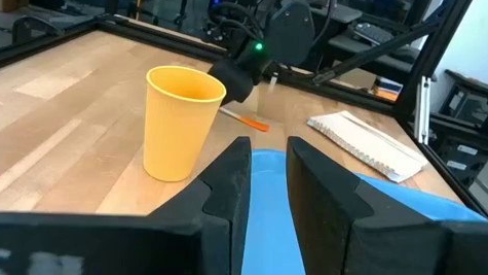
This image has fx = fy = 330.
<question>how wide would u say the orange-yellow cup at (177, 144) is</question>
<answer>Around 6.9 centimetres</answer>
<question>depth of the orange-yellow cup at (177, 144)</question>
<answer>Around 34.9 centimetres</answer>
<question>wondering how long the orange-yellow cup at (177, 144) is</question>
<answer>Around 12.7 centimetres</answer>
